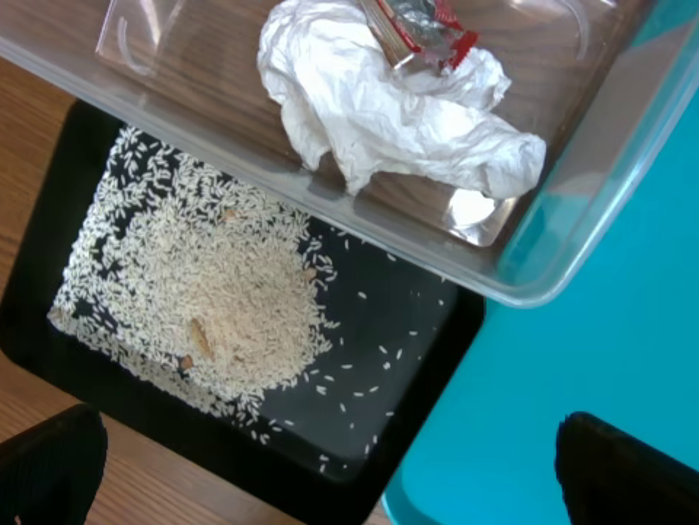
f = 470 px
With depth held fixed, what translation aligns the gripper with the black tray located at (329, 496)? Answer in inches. 0.1 to the left, then 8.3 down
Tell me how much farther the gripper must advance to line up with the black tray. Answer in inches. 5.8
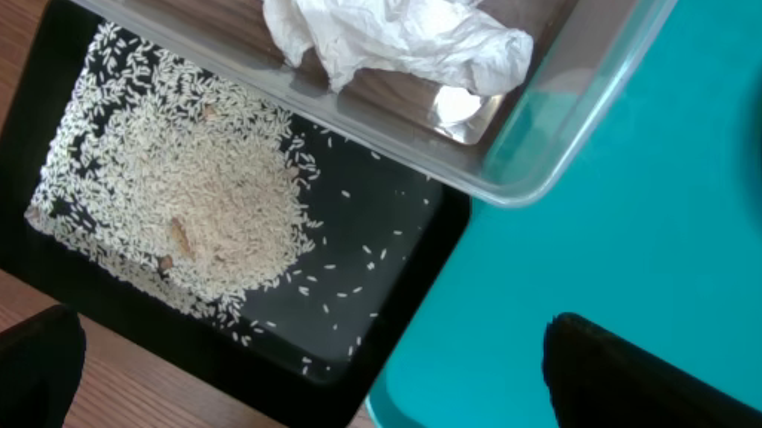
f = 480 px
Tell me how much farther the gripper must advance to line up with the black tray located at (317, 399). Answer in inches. 5.8
